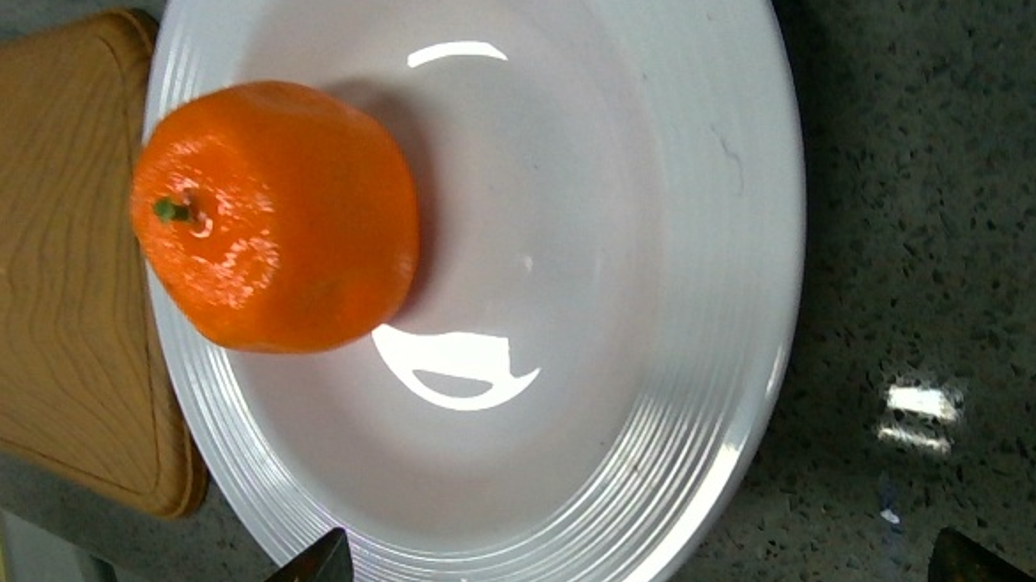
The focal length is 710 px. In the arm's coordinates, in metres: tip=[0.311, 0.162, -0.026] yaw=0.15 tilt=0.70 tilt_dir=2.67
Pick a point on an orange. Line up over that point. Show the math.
Orange: at (273, 202)
Going straight down, the gripper lands at: (736, 480)
Offset right in the picture ≈ -0.103 m
Offset up in the picture ≈ 0.055 m
Picture right, in the arm's axes = (cos(yaw), sin(yaw)) = (cos(0.15), sin(0.15)) = (0.989, 0.149)
Picture up, in the arm's axes = (-sin(yaw), cos(yaw)) = (-0.149, 0.989)
Move = offset right · picture right + offset up · picture up = -0.103 · (0.989, 0.149) + 0.055 · (-0.149, 0.989) = (-0.110, 0.039) m
Target = tip + move = (0.311, 0.162) + (-0.110, 0.039) = (0.201, 0.201) m
Distance to move = √((-0.110)² + 0.039²) = 0.117 m
Already lined up (within 0.02 m)? 0.117 ≥ 0.02, so no
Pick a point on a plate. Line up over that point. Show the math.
Plate: at (533, 443)
Going straight down, the gripper lands at: (736, 480)
Offset right in the picture ≈ -0.066 m
Offset up in the picture ≈ -0.005 m (measured in the arm's xy plane; from this camera angle, the point appears above the landing spot)
Picture right, in the arm's axes = (cos(yaw), sin(yaw)) = (cos(0.15), sin(0.15)) = (0.989, 0.149)
Picture up, in the arm's axes = (-sin(yaw), cos(yaw)) = (-0.149, 0.989)
Move = offset right · picture right + offset up · picture up = -0.066 · (0.989, 0.149) + (-0.005) · (-0.149, 0.989) = (-0.065, -0.015) m
Target = tip + move = (0.311, 0.162) + (-0.065, -0.015) = (0.246, 0.147) m
Distance to move = √((-0.065)² + (-0.015)²) = 0.067 m
Already lined up (within 0.02 m)? 0.067 ≥ 0.02, so no
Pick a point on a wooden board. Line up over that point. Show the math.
Wooden board: at (89, 405)
Going straight down, the gripper lands at: (736, 480)
Offset right in the picture ≈ -0.319 m
Offset up in the picture ≈ -0.021 m (measured in the arm's xy plane; from this camera angle, the point appears above the landing spot)
Picture right, in the arm's axes = (cos(yaw), sin(yaw)) = (cos(0.15), sin(0.15)) = (0.989, 0.149)
Picture up, in the arm's axes = (-sin(yaw), cos(yaw)) = (-0.149, 0.989)
Move = offset right · picture right + offset up · picture up = -0.319 · (0.989, 0.149) + (-0.021) · (-0.149, 0.989) = (-0.312, -0.068) m
Target = tip + move = (0.311, 0.162) + (-0.312, -0.068) = (-0.001, 0.094) m
Distance to move = √((-0.312)² + (-0.068)²) = 0.319 m
Already lined up (within 0.02 m)? 0.319 ≥ 0.02, so no
